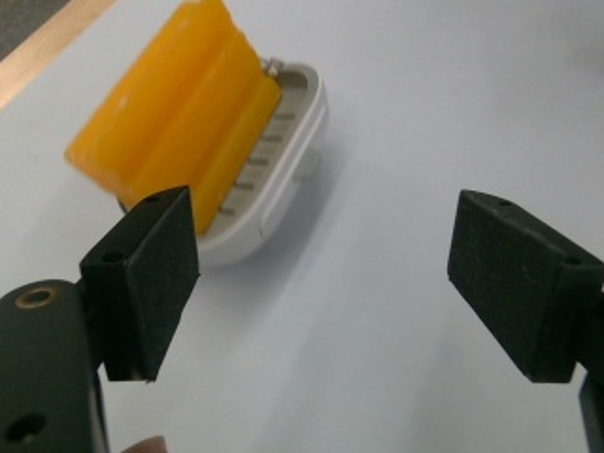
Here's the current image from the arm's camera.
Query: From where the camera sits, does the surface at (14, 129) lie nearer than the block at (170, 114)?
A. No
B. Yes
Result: A. No
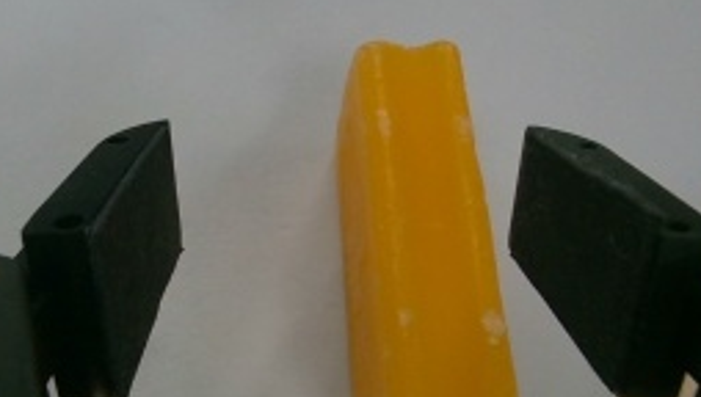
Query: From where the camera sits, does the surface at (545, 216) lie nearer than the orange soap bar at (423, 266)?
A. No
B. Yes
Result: B. Yes
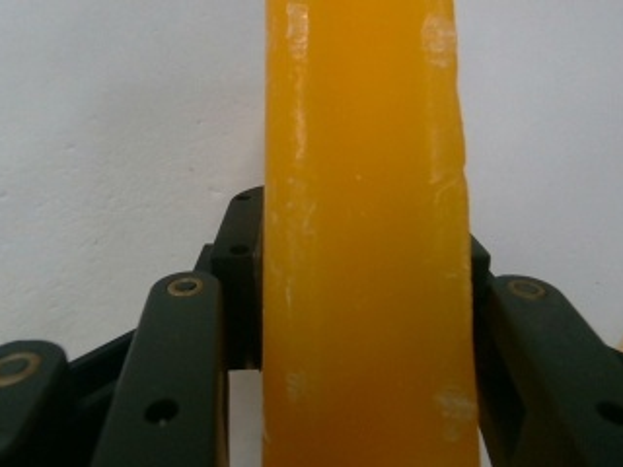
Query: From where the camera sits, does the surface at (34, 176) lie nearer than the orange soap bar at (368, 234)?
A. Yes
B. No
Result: B. No
